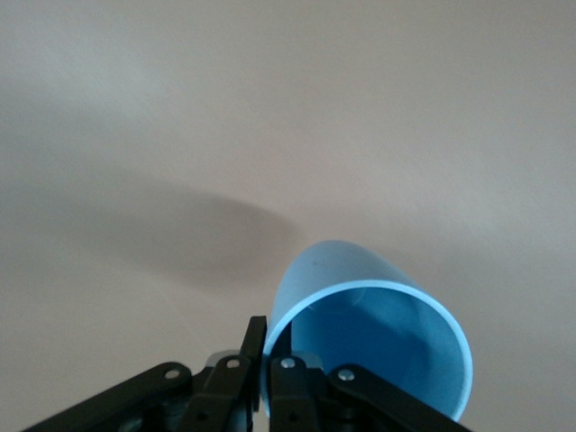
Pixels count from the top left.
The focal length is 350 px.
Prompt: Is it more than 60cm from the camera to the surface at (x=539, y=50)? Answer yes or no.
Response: No

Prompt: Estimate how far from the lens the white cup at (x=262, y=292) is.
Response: The camera can't see the white cup from here.

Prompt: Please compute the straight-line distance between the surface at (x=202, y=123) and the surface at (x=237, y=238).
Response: My estimate is 9.5cm.

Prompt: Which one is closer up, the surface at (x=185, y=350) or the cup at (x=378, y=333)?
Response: The cup at (x=378, y=333) is closer.

